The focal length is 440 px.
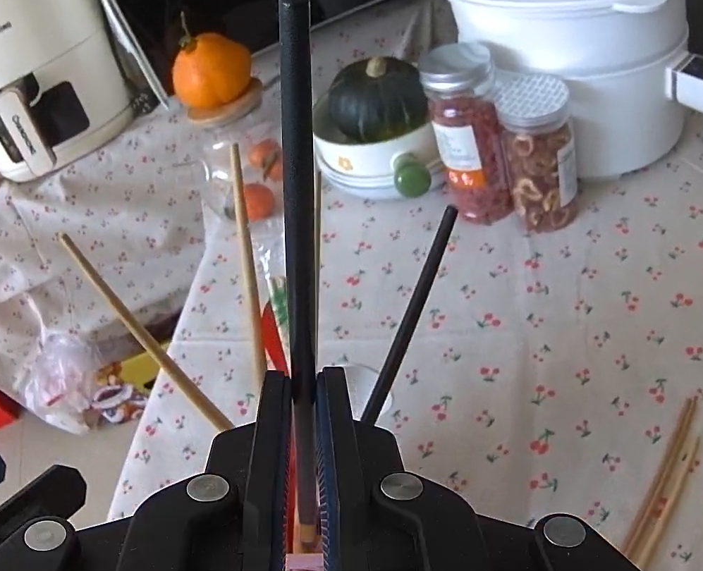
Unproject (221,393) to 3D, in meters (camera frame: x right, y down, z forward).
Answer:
(-0.104, 0.089, 0.409)

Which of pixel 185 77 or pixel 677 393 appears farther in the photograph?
pixel 185 77

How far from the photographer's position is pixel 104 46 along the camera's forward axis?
58.6cm

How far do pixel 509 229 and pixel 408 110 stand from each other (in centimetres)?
14.4

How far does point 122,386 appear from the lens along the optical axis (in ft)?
2.493

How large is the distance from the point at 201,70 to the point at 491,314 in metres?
0.337

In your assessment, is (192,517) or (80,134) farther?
(80,134)

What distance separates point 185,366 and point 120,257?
1.070ft

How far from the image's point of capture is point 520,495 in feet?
0.948

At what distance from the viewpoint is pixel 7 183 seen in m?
0.609

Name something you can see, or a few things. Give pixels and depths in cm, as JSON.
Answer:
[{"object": "black chopstick", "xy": [295, 161], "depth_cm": 10.0}]

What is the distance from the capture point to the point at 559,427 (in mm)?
311

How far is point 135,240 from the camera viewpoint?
68.2 centimetres

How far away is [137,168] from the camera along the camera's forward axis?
64.4 centimetres

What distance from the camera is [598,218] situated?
410 mm

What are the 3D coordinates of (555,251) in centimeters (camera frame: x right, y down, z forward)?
(16.8, -2.6, 40.5)

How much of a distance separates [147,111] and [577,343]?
0.598 metres

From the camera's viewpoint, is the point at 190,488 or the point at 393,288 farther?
the point at 393,288
